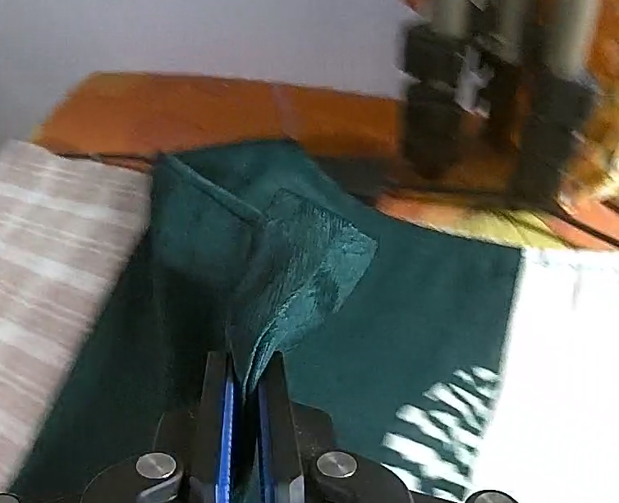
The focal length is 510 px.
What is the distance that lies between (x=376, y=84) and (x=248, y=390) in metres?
0.254

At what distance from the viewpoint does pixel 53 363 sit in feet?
0.726

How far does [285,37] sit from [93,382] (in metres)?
0.240

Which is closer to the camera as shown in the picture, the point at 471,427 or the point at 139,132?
the point at 471,427

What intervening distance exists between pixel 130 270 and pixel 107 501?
7.18 inches

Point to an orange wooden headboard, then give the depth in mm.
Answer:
(255, 109), 320 mm

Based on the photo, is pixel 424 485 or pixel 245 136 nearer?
pixel 424 485

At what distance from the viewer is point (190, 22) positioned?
12.93 inches

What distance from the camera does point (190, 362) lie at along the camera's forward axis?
18.3 centimetres

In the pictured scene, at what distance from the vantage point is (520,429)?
176 millimetres

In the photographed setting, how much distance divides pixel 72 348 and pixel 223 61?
227 mm

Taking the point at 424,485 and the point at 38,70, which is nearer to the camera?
the point at 424,485

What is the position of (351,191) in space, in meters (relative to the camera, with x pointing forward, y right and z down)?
(0.251, 0.021, -0.030)

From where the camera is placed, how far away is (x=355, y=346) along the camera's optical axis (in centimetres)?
18.9

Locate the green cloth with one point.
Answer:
[272,265]

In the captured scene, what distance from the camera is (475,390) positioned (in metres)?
0.180

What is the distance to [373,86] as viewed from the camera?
0.316m

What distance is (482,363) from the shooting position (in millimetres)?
187

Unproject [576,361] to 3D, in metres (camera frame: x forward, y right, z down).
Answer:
(0.191, 0.114, 0.046)
